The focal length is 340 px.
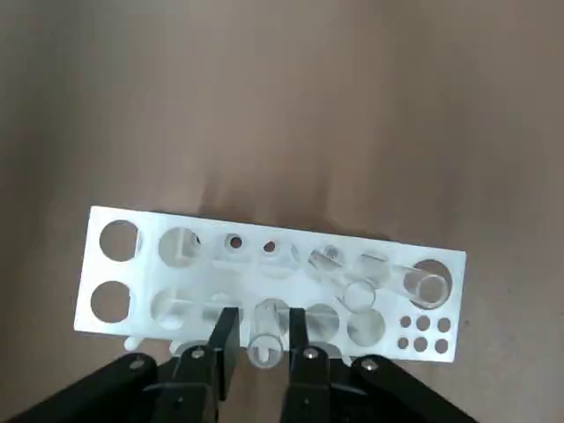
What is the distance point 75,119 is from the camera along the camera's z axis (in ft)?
0.899

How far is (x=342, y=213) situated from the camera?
293 mm

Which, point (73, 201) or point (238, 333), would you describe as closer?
point (238, 333)

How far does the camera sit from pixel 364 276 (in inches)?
7.87

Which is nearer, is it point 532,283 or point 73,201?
point 73,201

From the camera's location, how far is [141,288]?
18.8 centimetres

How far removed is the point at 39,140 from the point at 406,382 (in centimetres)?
30.9

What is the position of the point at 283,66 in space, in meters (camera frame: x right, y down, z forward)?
(0.000, -0.128, 0.292)

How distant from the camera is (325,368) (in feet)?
0.332

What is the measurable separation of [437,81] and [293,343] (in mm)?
283

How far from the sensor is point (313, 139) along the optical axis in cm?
29.2

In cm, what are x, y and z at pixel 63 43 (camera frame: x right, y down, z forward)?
(-17.9, -14.0, 27.4)

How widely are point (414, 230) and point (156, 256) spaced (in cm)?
21.5

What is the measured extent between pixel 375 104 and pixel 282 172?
0.102 m

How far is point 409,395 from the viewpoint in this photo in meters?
0.089

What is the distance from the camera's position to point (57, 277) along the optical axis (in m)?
0.270

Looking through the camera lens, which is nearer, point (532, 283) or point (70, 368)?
point (70, 368)
